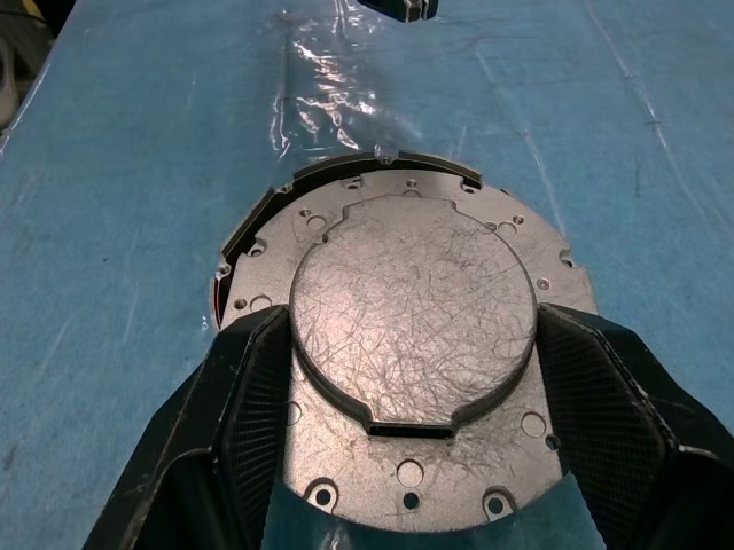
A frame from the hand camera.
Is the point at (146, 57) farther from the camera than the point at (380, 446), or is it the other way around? The point at (146, 57)
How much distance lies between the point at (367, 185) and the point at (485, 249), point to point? 4 cm
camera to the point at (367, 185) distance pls 13 cm
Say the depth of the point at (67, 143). 19 cm
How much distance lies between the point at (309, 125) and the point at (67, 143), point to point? 10 cm
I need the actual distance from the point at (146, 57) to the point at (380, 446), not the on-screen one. 23 cm
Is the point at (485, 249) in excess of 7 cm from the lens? Yes
